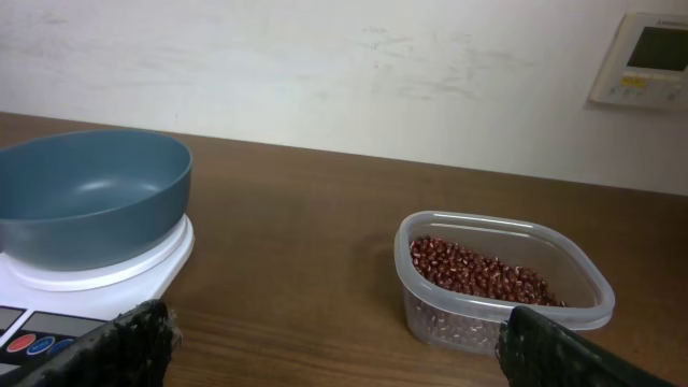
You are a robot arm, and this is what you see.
Q1. What side-to-side motion aligns the claw with the bowl located at (94, 184) in centimetres? No need to be exact. Say it as you would aloud.
A1. Left twenty-six centimetres

Q2. tcp to the bowl located at (94, 184) along the approach axis, how far
[centimetres] No need to be exact. Say it as you would aloud.
A2. Twenty-six centimetres

Q3. Q: how far are the fingertips from the scale located at (58, 304) in centimetres? No need to be exact. Say it as you would aloud.
A3. Twenty-eight centimetres

